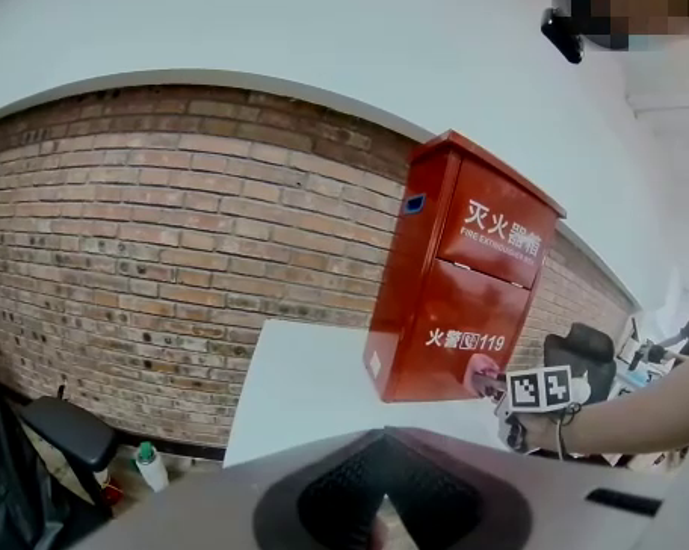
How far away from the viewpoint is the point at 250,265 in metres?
0.728

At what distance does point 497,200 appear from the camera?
374mm

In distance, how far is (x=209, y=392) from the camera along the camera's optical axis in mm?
770

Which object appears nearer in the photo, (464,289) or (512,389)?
(512,389)

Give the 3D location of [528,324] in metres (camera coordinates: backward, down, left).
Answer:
(-1.016, 0.245, -1.028)

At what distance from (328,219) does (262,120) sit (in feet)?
1.246

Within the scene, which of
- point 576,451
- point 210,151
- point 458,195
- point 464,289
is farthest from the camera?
point 210,151

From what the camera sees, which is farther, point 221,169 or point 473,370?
point 221,169

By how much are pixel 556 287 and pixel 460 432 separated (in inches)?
49.47

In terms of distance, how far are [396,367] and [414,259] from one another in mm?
211

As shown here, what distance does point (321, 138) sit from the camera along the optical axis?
0.698 metres

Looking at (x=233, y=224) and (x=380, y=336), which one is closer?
(x=380, y=336)

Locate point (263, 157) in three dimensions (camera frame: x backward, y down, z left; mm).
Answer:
(-681, -362, 251)

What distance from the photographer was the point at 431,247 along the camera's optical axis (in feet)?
1.230

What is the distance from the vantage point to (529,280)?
1.384 ft

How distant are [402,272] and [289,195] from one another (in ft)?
1.512

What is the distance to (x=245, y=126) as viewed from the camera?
0.652 m

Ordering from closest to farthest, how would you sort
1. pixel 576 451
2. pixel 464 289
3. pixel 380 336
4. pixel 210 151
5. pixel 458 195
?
pixel 576 451
pixel 458 195
pixel 464 289
pixel 380 336
pixel 210 151

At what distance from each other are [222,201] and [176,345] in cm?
51.8

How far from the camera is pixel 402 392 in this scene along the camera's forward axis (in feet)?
1.365

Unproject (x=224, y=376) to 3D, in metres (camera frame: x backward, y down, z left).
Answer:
(-0.771, 0.364, 0.463)

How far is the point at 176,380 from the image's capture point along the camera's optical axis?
2.418 ft

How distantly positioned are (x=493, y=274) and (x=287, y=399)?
0.476 meters
